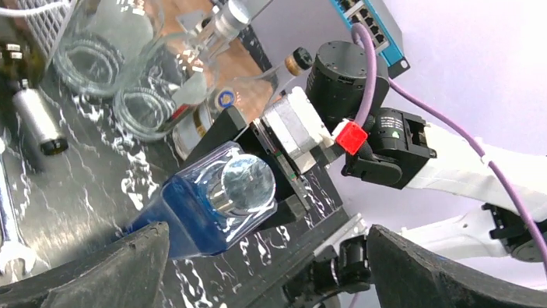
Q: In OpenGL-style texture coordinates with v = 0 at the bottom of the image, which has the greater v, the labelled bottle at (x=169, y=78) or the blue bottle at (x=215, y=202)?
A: the labelled bottle
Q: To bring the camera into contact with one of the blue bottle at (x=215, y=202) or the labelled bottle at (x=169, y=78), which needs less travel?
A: the blue bottle
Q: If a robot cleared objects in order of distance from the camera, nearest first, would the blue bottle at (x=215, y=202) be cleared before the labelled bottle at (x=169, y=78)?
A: yes
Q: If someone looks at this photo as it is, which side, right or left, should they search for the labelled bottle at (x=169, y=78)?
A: left
